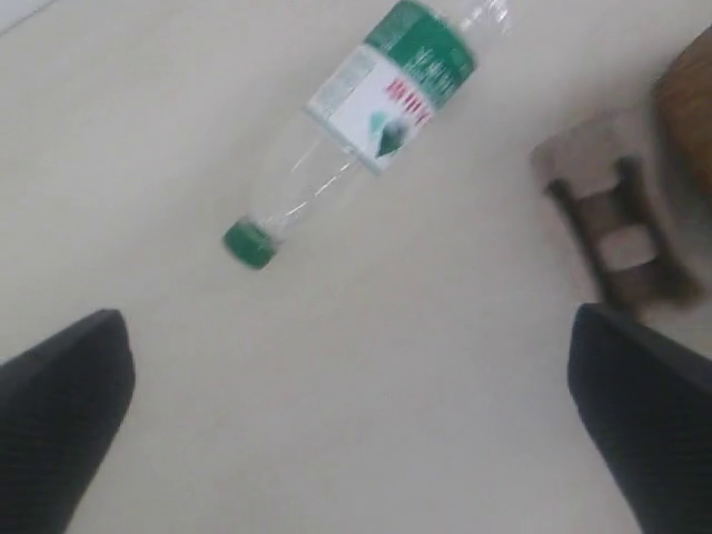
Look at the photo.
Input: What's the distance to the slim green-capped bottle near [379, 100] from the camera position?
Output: 31.2 cm
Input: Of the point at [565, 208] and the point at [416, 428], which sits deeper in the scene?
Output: The point at [416, 428]
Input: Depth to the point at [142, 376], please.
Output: 39.6 cm
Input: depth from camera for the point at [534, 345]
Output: 34.9 cm
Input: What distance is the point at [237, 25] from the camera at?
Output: 39.9 cm
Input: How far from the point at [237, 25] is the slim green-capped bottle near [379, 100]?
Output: 15.2 cm
